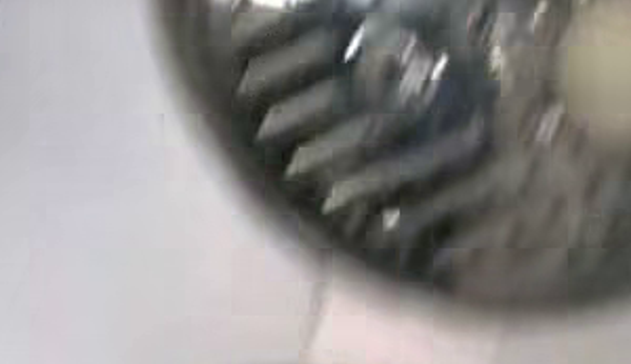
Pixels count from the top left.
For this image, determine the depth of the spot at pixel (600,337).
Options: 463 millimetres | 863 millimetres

463 millimetres

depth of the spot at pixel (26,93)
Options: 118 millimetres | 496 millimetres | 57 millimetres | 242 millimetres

496 millimetres

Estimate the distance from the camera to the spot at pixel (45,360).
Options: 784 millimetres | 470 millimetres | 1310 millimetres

470 millimetres

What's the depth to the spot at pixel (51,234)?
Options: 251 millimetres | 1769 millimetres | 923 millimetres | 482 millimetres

482 millimetres

